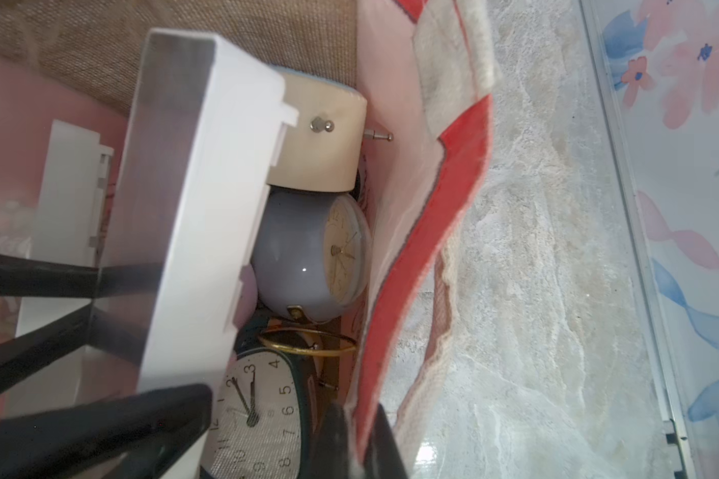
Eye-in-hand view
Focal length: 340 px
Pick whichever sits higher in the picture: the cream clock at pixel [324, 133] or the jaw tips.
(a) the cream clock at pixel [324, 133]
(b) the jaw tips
a
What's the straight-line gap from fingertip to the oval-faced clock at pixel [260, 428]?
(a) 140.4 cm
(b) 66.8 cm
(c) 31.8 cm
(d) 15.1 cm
d
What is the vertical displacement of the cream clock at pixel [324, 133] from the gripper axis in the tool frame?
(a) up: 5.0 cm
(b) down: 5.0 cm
a
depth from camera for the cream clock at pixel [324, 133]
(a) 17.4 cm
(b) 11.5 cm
a
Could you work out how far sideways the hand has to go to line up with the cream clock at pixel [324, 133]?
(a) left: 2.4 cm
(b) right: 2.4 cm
a
